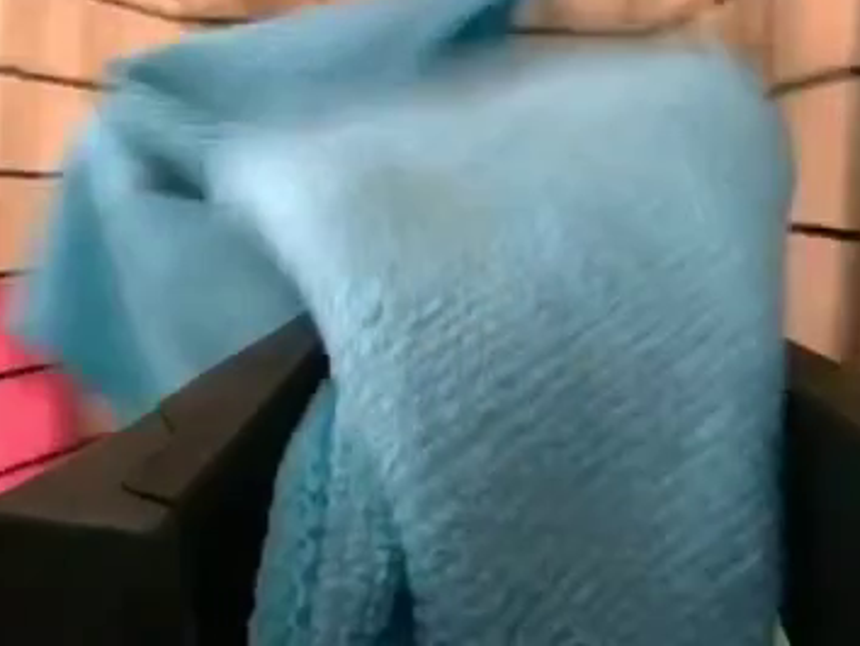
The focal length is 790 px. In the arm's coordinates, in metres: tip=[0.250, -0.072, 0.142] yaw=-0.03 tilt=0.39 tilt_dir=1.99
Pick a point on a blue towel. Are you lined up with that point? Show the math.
Blue towel: at (487, 338)
Going straight down, the gripper lands at: (530, 352)
Error right in the image ≈ -0.001 m
Error up in the image ≈ 0.007 m
Image right, in the arm's axes = (cos(yaw), sin(yaw)) = (cos(-0.03), sin(-0.03)) = (1.000, -0.030)
Image up, in the arm's axes = (-sin(yaw), cos(yaw)) = (0.030, 1.000)
Move = error right × image right + error up × image up = -0.001 × (1.000, -0.030) + 0.007 × (0.030, 1.000) = (-0.001, 0.007) m
Target = tip + move = (0.250, -0.072) + (-0.001, 0.007) = (0.249, -0.065) m
Distance to move = √((-0.001)² + 0.007²) = 0.007 m
Lined up (within 0.02 m)? 0.007 < 0.02, so yes
